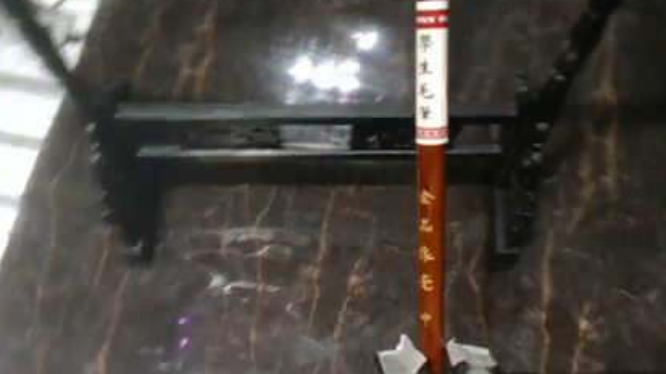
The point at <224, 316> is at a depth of 47 centimetres.
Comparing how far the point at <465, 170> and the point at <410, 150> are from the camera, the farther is the point at <465, 170>.
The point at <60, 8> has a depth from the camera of 56 centimetres.
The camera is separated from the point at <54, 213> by 50 centimetres.
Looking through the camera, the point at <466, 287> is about 48 centimetres away.
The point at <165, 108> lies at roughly 39 centimetres from the camera.
